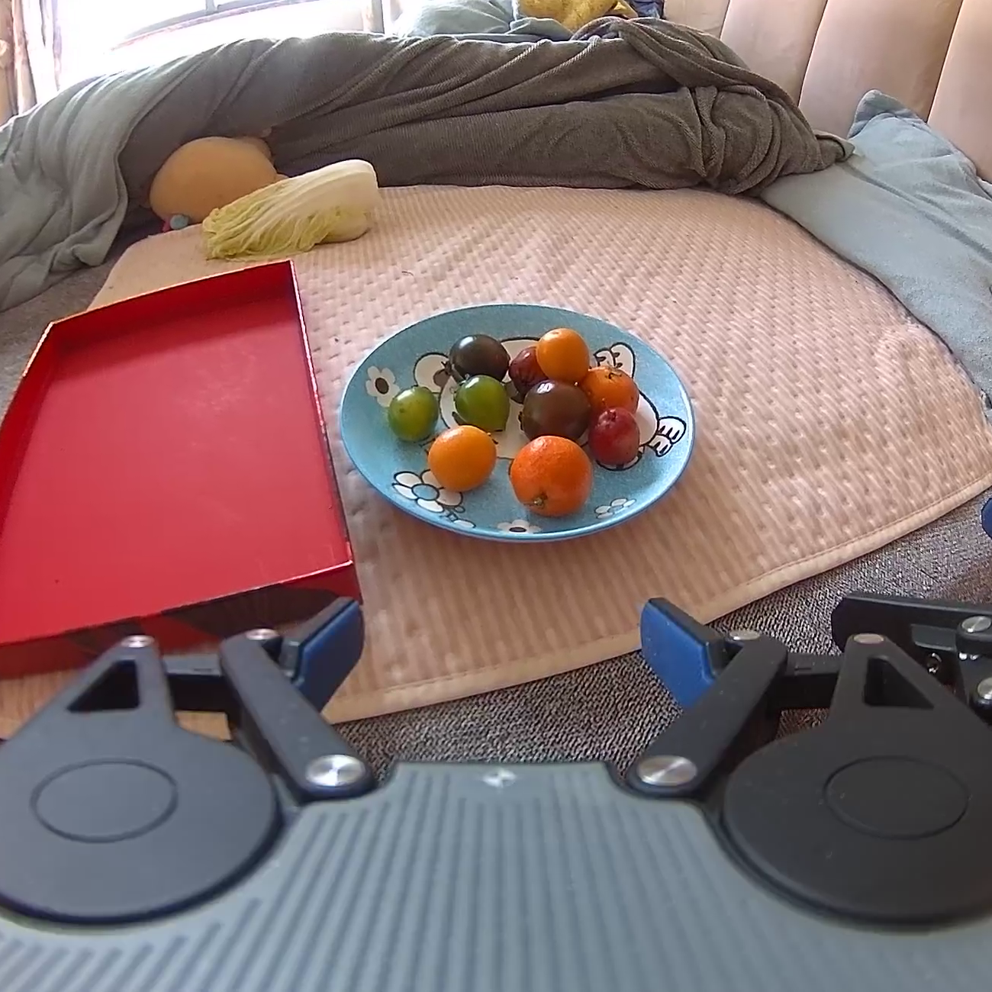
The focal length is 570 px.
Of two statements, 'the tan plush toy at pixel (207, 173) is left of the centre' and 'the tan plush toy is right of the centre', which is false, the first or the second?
the second
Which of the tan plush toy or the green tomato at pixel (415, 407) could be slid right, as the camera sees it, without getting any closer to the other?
the green tomato
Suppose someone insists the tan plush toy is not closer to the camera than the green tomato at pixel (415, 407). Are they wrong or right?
right
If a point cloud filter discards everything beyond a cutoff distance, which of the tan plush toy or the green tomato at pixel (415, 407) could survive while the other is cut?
the green tomato
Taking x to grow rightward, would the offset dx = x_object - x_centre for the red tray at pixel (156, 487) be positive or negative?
negative
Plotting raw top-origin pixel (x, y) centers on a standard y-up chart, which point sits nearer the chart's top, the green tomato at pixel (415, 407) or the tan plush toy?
the green tomato
